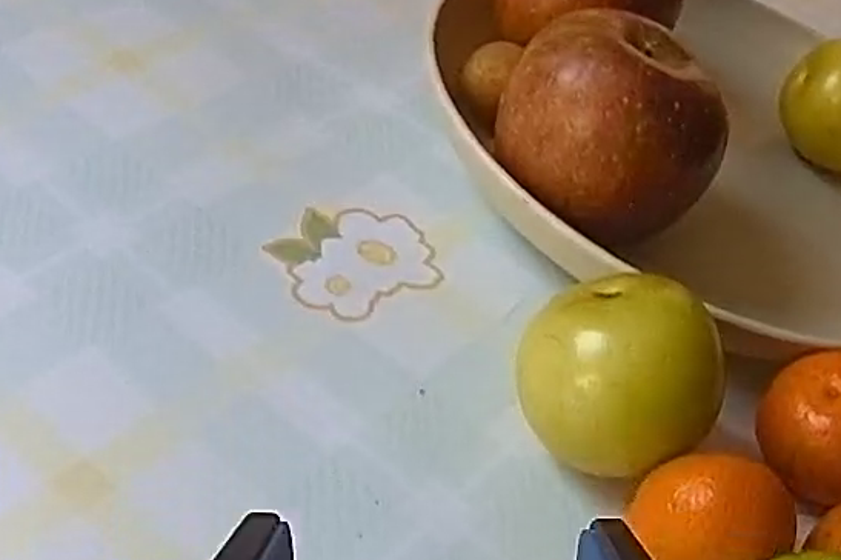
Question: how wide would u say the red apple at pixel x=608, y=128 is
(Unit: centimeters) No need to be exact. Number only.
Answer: 6

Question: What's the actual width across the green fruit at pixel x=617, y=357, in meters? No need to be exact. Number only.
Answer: 0.05

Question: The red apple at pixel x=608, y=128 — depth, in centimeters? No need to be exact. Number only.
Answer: 29

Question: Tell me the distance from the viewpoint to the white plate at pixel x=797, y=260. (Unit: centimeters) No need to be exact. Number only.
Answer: 35

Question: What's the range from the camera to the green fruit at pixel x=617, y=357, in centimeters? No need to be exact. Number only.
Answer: 24

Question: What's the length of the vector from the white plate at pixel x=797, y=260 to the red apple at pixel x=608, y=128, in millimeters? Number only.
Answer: 102

